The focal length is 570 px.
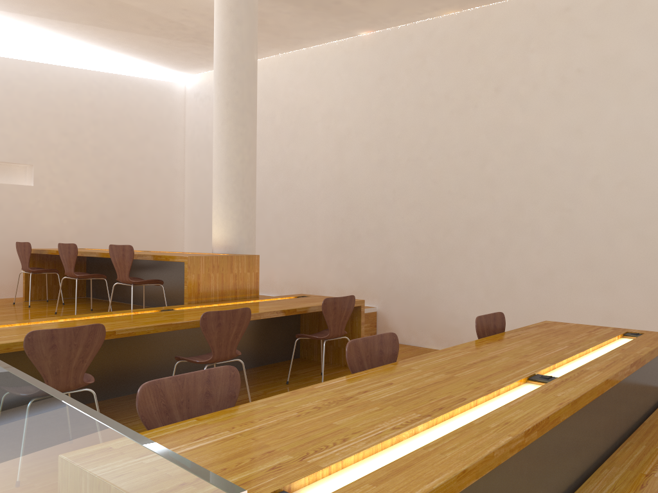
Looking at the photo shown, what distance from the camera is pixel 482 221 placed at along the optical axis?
559 cm

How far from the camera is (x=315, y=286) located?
7.02 m

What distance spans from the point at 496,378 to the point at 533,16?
4.25 metres

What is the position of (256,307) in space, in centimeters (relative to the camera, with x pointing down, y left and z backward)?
(46, 55, -431)

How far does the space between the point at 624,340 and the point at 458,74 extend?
11.3ft

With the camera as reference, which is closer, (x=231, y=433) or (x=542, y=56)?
(x=231, y=433)

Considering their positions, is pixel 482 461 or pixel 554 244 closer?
pixel 482 461

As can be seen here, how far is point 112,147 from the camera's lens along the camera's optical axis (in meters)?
7.88

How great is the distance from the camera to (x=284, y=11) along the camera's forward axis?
19.7ft

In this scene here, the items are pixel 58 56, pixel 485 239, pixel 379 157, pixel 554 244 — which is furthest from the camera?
pixel 58 56

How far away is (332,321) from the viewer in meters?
4.29

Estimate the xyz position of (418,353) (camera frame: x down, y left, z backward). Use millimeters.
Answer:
(1068, -895, -5691)

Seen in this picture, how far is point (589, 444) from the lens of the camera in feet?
6.78

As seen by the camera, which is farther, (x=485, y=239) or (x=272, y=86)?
(x=272, y=86)

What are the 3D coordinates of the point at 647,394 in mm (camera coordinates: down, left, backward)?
(720, -1547, -2769)

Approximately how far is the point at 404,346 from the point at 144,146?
4835 millimetres

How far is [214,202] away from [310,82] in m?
2.40

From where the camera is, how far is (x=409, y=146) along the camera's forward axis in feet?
20.1

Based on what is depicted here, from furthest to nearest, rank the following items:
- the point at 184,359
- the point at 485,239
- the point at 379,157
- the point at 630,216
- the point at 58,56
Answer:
the point at 58,56, the point at 379,157, the point at 485,239, the point at 630,216, the point at 184,359

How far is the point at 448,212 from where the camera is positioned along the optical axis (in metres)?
5.83

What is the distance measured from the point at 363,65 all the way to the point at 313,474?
5890 millimetres

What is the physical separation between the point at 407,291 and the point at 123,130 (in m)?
4.68

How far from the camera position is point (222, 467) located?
1.29 metres
